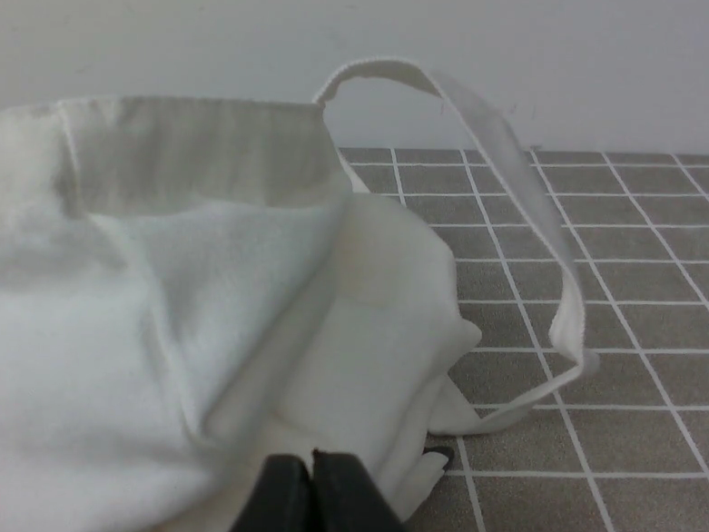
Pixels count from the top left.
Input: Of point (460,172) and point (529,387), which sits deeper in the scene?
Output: point (460,172)
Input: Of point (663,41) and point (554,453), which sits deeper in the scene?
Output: point (663,41)
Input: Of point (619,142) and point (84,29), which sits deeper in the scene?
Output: point (619,142)
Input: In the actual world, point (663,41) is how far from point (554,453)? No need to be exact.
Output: around 336 mm
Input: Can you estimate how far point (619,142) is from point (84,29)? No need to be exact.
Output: around 394 mm
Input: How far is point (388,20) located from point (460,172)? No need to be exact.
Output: around 117 mm
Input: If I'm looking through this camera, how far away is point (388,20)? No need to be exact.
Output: around 560 mm
